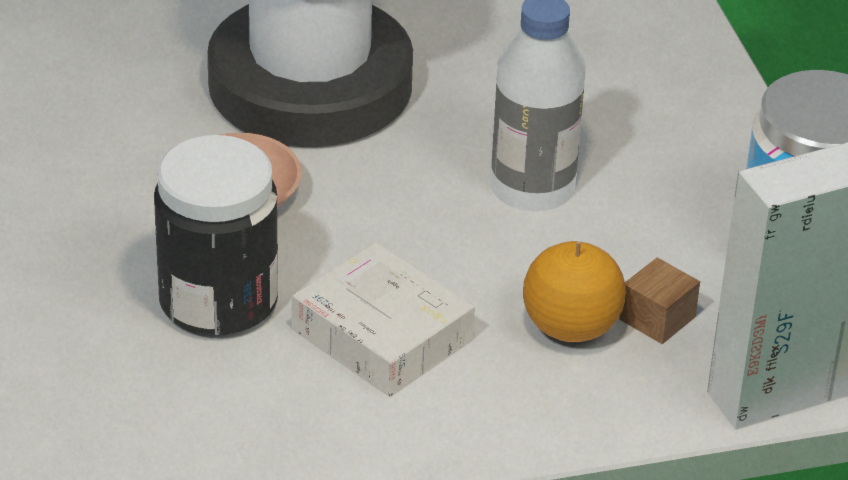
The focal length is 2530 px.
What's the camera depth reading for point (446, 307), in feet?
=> The camera is 5.0ft from point (446, 307).
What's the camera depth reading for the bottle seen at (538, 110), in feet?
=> The camera is 5.2ft from the bottle seen at (538, 110).
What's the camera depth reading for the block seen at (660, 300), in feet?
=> The camera is 5.0ft from the block seen at (660, 300).
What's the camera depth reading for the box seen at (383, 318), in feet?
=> The camera is 4.9ft from the box seen at (383, 318).
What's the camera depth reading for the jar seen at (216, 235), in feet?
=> The camera is 4.8ft from the jar seen at (216, 235).
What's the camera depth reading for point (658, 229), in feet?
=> The camera is 5.3ft from point (658, 229).
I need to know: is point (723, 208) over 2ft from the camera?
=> Yep.
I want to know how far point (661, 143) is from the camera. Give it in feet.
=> Estimated at 5.5ft.
